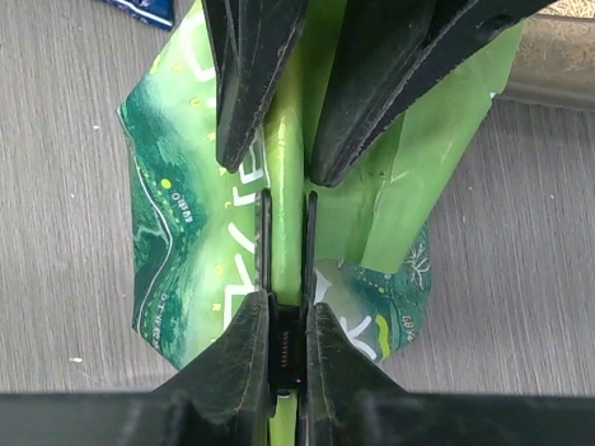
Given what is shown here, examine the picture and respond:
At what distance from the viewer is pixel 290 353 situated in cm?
14.2

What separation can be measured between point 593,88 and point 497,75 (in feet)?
0.383

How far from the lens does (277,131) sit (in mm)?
159

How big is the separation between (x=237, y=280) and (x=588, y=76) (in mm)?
215

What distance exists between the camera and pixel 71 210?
0.340 metres

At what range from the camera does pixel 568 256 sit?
1.121 feet

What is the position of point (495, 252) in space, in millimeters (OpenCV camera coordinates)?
(136, 20, 341)

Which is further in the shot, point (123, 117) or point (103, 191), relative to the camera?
point (103, 191)

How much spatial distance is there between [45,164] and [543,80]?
1.038ft

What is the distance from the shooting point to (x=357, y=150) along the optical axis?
16.0 cm

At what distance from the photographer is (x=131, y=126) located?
21.4cm

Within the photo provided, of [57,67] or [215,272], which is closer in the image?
[215,272]

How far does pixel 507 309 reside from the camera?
0.338m

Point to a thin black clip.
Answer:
(286, 351)

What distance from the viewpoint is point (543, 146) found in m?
0.348

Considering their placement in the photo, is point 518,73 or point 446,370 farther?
point 446,370

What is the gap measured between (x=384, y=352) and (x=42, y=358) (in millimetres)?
248

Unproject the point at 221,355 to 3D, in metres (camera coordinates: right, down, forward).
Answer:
(-0.015, 0.026, 0.098)
